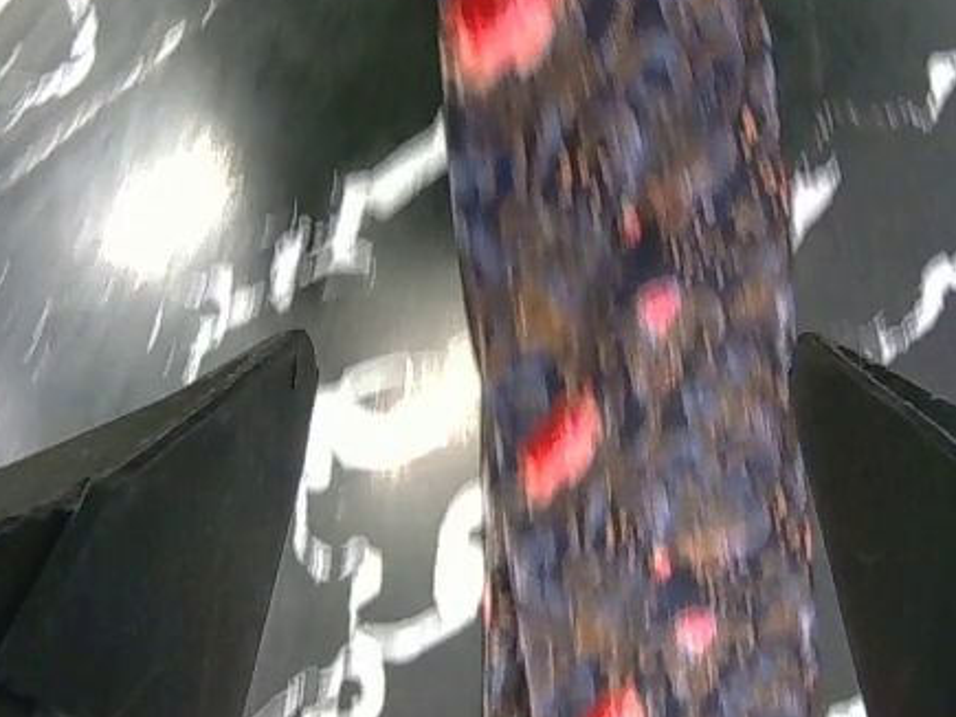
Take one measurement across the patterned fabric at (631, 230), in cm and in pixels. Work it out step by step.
Physical span ≈ 6.5 cm
Edges: (458, 241), (787, 221)
Span in pixels = √((787 - 458)² + (241 - 221)²) = 330 px
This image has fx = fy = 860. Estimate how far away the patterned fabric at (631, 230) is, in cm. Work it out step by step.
Distance = focal length · physical span / span in pixels = 860 · 6.5 / 330 = 16.9 cm
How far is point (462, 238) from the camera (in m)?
0.158
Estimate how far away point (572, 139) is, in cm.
15.1
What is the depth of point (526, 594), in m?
0.183
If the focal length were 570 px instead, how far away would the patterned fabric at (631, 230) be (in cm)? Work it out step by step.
Distance = focal length · physical span / span in pixels = 570 · 6.5 / 330 = 11.2 cm
